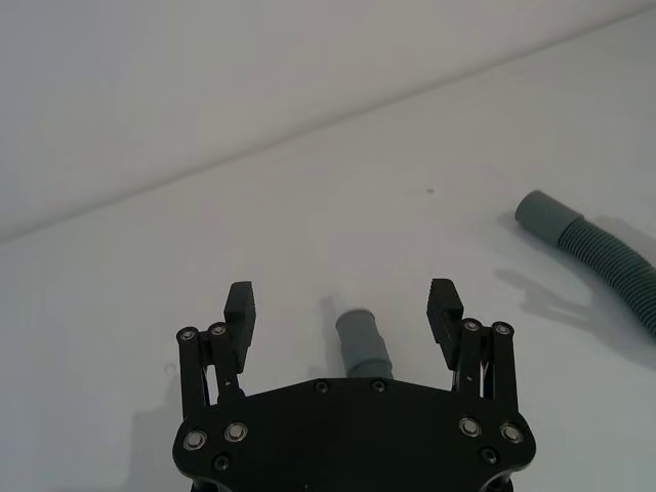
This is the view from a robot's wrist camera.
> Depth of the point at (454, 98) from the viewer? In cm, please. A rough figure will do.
45
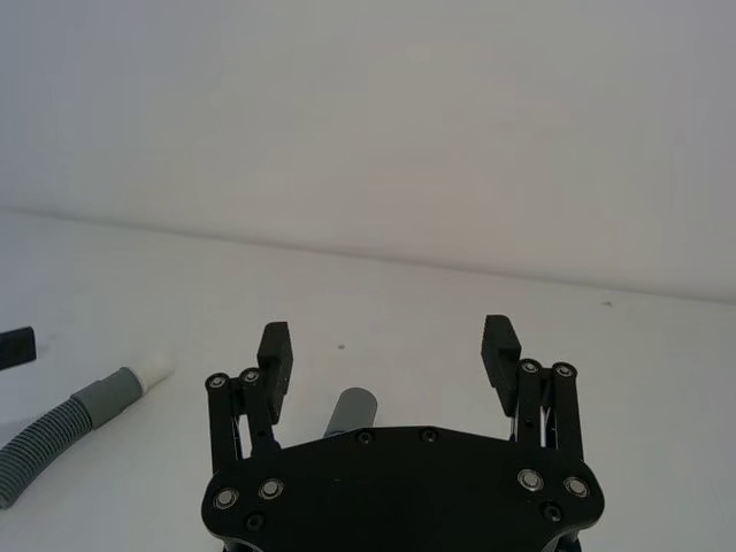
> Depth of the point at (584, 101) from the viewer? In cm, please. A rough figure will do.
37
